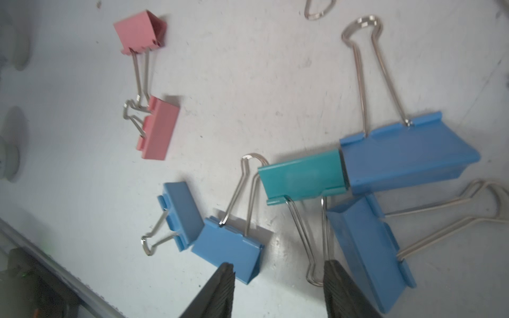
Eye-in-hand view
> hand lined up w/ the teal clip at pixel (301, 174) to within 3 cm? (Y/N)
N
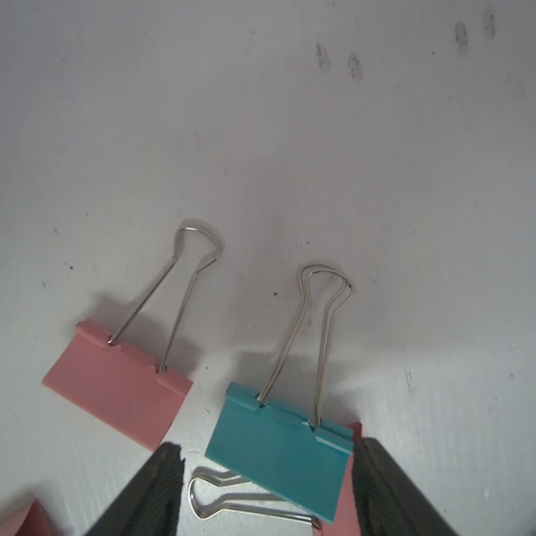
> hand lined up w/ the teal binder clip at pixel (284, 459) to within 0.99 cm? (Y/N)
N
